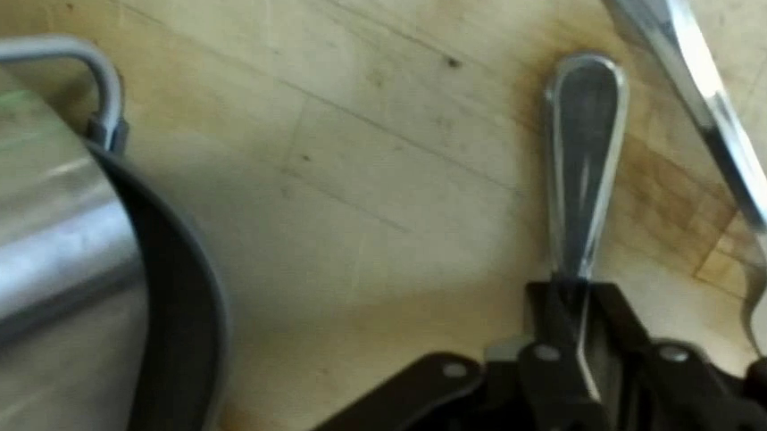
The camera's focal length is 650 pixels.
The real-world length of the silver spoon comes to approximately 0.054m.
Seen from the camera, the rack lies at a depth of 0.102m.
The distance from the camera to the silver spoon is 0.155m.
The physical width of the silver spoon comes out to 0.016m.
